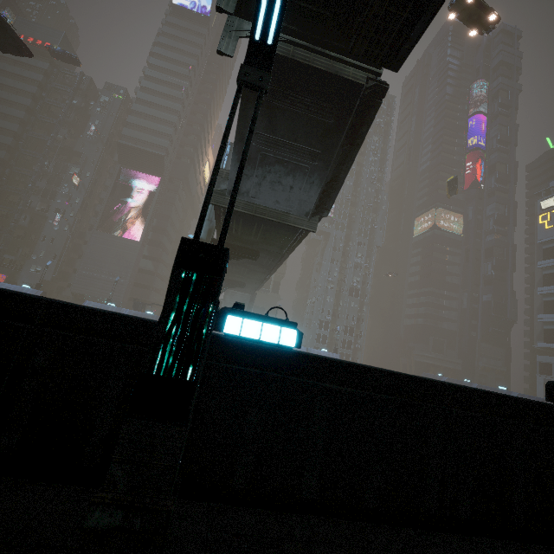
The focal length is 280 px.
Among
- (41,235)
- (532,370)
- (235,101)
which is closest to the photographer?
(235,101)

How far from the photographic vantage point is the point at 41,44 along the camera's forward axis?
186ft

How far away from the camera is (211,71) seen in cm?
6838

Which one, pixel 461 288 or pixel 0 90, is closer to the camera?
pixel 0 90

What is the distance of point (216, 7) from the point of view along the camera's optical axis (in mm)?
7621

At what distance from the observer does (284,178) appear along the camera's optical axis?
12.5 metres

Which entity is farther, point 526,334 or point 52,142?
point 526,334

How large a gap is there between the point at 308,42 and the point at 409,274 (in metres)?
78.8

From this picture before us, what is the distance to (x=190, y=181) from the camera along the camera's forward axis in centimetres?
6488

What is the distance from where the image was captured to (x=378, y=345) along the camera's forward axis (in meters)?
77.5

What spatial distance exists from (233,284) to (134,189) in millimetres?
59164

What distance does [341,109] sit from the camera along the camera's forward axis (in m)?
10.4

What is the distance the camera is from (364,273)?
222 feet

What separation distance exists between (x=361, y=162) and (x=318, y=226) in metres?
21.6

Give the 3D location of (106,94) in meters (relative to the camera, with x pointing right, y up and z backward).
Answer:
(-37.34, 40.00, -60.81)

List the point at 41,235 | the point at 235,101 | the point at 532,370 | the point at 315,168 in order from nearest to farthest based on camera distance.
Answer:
the point at 235,101 → the point at 315,168 → the point at 41,235 → the point at 532,370

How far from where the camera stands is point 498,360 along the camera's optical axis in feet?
216

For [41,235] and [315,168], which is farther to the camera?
[41,235]

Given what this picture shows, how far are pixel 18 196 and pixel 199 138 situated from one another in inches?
1499

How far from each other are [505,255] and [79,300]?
94882 mm

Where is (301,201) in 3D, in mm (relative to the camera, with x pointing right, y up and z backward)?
(1179, 3621, -13242)

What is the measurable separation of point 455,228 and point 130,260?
79799 mm

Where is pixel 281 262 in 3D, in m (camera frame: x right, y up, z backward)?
(0.43, 1.28, -24.88)
